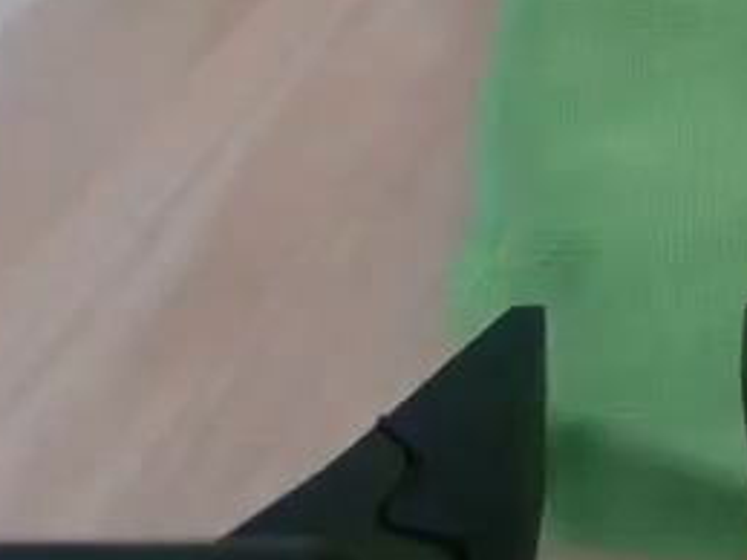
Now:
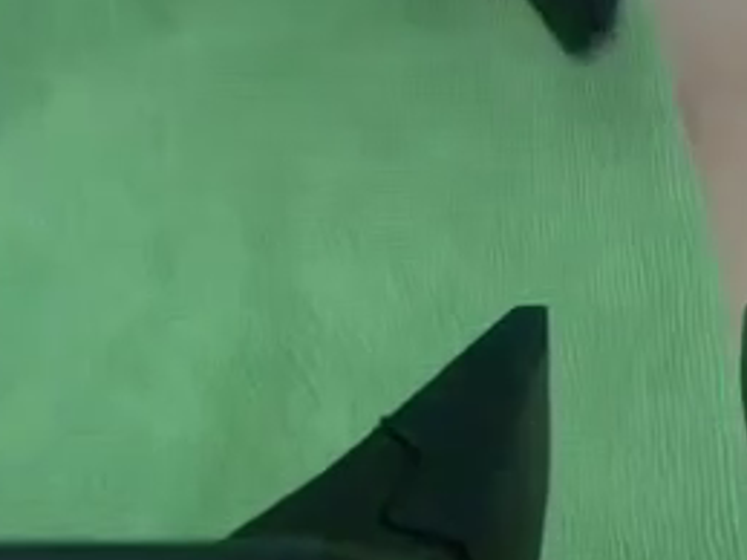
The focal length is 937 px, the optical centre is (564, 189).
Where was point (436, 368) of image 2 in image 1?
out of view
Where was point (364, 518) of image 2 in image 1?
on the gripper
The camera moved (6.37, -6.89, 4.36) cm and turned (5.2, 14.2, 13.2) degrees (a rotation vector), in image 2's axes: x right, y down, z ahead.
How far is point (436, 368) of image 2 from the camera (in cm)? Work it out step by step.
Match in image 1: out of view, so can't triangulate
Depth ≈ 19.5 cm
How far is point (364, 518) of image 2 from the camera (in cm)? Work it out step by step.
Match in image 1: it moves with the camera, so can't triangulate
Depth ≈ 6.0 cm
